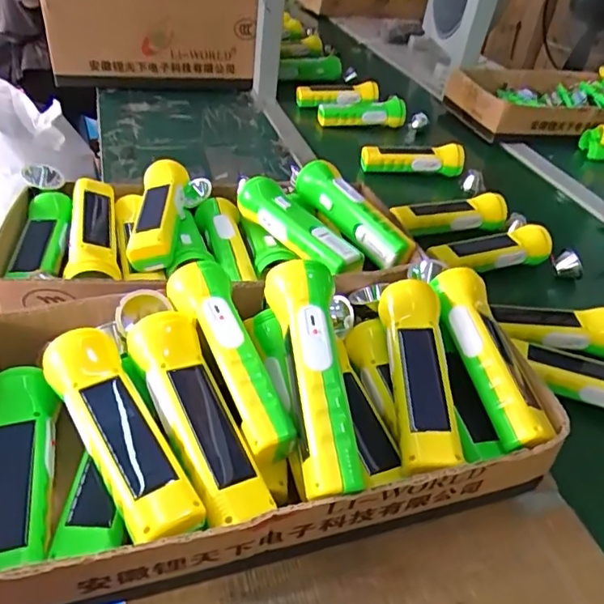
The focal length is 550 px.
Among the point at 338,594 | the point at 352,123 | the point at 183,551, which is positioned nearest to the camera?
the point at 183,551

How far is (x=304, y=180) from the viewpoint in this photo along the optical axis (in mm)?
648

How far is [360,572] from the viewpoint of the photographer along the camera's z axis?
0.381 meters

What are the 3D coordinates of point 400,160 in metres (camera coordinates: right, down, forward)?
(0.162, -0.232, 0.905)

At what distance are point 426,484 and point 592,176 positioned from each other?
94.1 cm

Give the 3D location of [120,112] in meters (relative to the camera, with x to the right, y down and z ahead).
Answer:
(-0.337, -0.351, 1.021)

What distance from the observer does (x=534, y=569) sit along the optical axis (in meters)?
0.393

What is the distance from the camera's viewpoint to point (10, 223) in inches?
25.33

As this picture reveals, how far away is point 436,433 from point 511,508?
109mm

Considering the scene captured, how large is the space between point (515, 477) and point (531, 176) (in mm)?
829

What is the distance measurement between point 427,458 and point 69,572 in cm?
22.8

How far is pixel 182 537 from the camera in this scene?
310 mm

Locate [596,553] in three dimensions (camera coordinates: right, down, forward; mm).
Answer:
(219, 187, 409)

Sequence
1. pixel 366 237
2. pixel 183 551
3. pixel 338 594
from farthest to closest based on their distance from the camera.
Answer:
pixel 366 237, pixel 338 594, pixel 183 551

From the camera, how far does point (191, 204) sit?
65.4 cm

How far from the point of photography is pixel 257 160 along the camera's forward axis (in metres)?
0.886

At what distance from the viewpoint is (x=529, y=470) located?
40.5cm

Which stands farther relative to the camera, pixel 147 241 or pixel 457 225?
pixel 457 225

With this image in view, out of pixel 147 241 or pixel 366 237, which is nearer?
pixel 147 241

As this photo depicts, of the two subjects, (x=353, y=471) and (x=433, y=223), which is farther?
(x=433, y=223)

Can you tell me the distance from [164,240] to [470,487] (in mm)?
356

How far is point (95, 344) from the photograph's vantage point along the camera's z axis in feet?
1.284

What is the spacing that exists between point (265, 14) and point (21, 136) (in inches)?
32.28
